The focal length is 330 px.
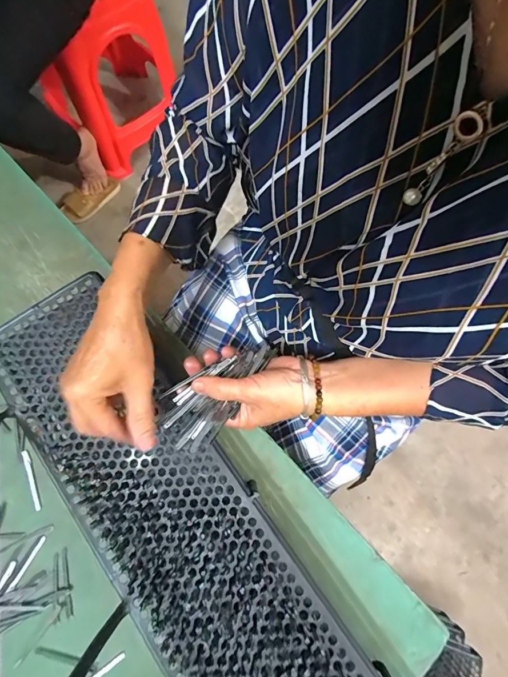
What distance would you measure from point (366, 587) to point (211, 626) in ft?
0.599

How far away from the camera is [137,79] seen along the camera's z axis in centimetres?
130.0

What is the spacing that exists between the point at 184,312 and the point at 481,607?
113.3 cm

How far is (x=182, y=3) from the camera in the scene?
174.0 centimetres

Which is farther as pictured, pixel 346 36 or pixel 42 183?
pixel 42 183

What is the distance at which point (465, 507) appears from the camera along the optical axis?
3.333 ft

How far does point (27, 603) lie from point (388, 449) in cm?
46.0

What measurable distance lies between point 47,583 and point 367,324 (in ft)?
1.414

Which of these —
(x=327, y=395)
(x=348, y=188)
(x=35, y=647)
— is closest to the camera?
(x=348, y=188)

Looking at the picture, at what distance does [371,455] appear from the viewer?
1.548ft

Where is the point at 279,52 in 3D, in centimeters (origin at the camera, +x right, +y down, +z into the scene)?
(1.7, -18.7, 20.8)

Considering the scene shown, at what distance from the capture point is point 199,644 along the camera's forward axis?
0.302 metres

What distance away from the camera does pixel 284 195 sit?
10.57 inches

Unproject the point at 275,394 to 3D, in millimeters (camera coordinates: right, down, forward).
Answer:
(19, 50, 305)

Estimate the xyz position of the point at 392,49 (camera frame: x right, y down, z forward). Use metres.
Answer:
(0.071, -0.150, 0.166)

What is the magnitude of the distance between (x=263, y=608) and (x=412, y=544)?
84.4 cm

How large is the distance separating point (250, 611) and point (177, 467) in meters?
0.139

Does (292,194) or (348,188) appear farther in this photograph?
(292,194)

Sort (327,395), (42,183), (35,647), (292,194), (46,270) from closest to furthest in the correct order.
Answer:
1. (292,194)
2. (327,395)
3. (35,647)
4. (46,270)
5. (42,183)

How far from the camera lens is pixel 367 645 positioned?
0.374m

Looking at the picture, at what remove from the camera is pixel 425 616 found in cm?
37.3

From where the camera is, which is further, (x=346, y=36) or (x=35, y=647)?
(x=35, y=647)

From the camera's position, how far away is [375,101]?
0.611 ft
